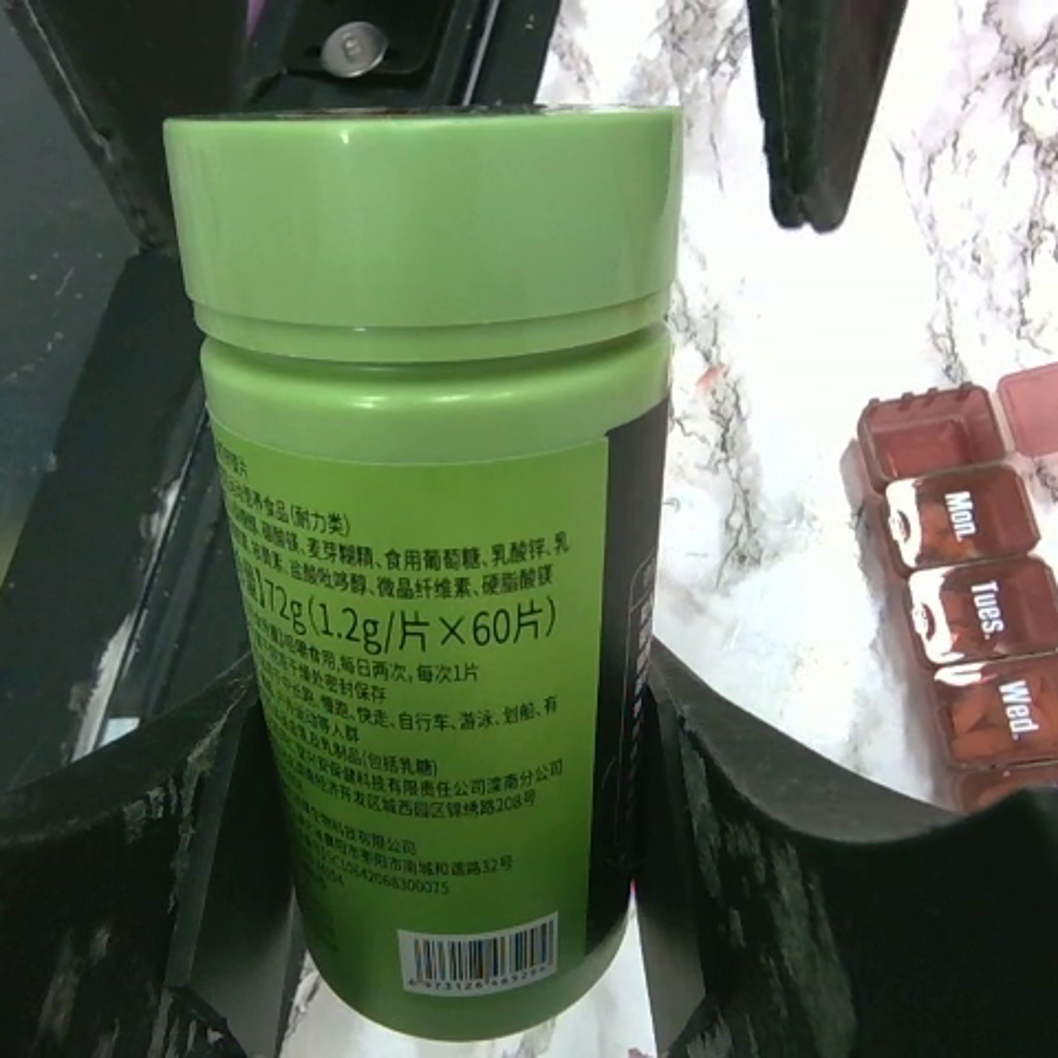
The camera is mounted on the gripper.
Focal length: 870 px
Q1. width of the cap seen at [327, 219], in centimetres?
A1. 1.5 cm

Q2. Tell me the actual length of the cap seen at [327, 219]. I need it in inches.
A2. 1.7 in

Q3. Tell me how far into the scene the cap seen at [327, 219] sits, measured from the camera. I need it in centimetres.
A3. 6.5 cm

